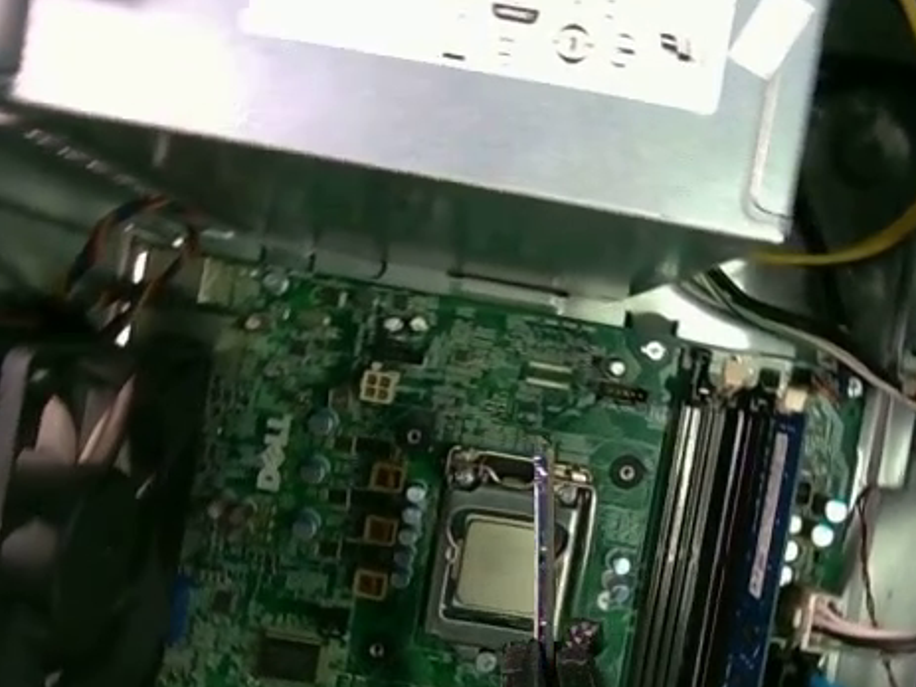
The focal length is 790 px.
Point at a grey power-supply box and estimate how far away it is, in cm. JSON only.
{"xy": [463, 22], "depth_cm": 12.9}
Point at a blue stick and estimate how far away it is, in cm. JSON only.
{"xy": [780, 535], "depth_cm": 24.8}
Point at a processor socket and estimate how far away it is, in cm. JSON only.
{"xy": [493, 577], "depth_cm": 26.6}
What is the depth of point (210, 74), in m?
0.128
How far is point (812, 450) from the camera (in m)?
0.277
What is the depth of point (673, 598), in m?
0.273
